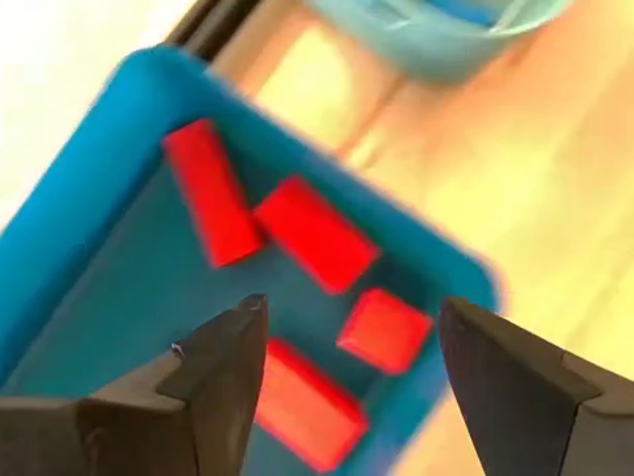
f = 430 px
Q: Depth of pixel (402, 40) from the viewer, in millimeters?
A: Approx. 192 mm.
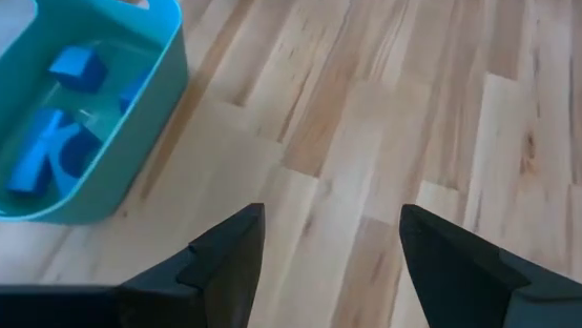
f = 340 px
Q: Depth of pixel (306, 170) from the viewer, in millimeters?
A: Approx. 303 mm.
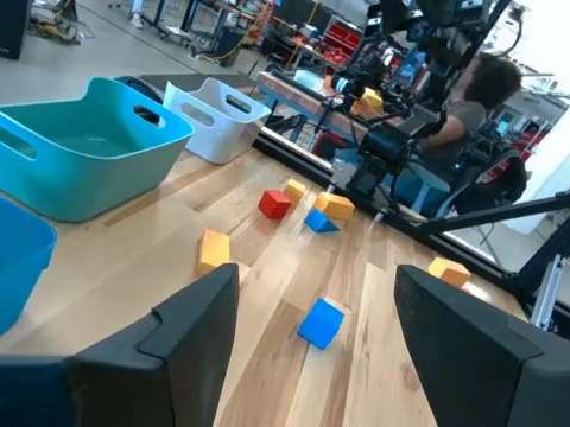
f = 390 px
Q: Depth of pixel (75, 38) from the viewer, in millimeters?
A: Approx. 3606 mm.
